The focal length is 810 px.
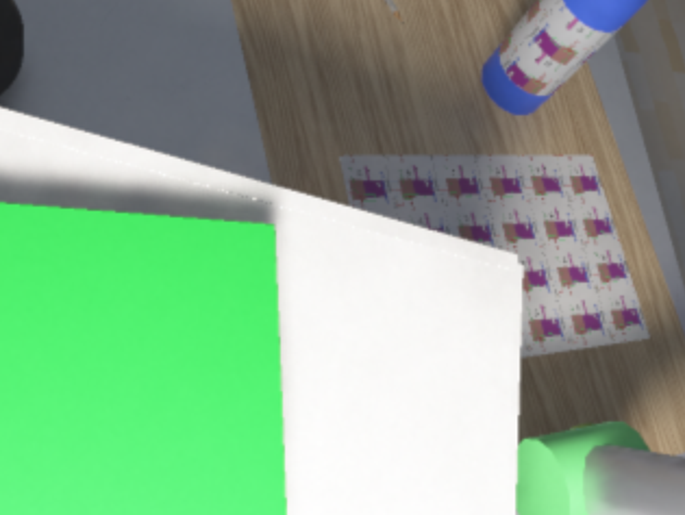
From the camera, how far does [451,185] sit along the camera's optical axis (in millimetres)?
783

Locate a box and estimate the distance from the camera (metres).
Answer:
(88, 457), 0.300 metres

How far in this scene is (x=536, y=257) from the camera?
785mm

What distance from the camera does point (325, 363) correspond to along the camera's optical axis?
0.362m

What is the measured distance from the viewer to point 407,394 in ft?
1.213

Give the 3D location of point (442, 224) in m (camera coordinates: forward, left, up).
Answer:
(0.762, -0.096, 0.031)

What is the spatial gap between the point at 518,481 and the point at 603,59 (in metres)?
0.587

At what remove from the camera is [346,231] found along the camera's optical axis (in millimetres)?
391

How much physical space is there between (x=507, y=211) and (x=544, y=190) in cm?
5.7

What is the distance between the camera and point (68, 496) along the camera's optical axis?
11.55 inches

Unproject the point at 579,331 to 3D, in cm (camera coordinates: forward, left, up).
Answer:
(76.9, -23.2, -7.2)

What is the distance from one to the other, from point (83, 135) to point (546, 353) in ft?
1.664

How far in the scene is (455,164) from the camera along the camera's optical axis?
79.4 cm

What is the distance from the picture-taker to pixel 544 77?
783mm
